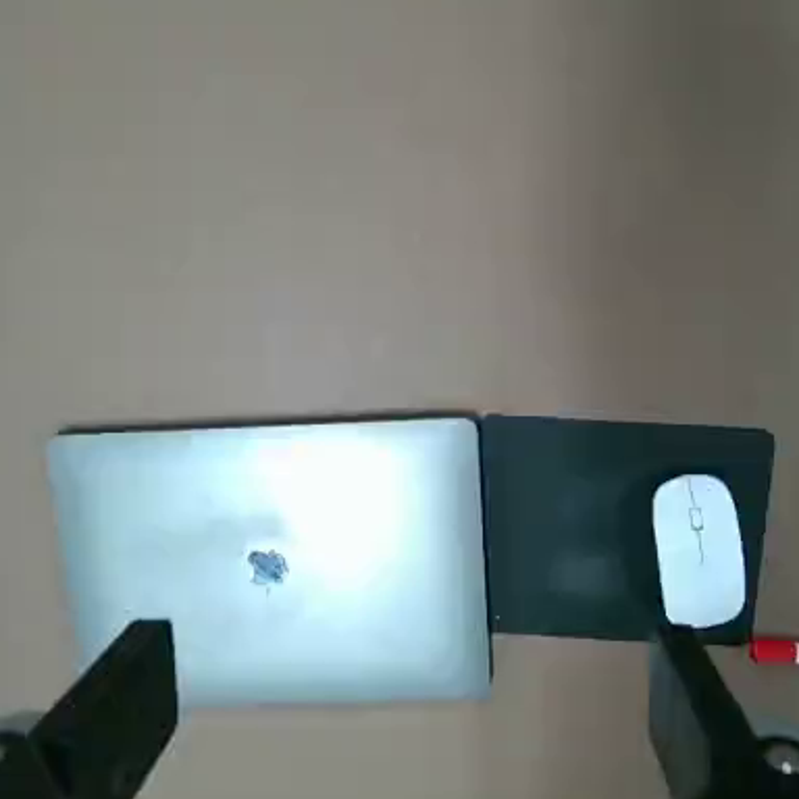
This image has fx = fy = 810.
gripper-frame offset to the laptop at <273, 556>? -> 132 millimetres left, then 135 millimetres down, then 402 millimetres forward.
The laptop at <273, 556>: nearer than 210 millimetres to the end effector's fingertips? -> Nope.
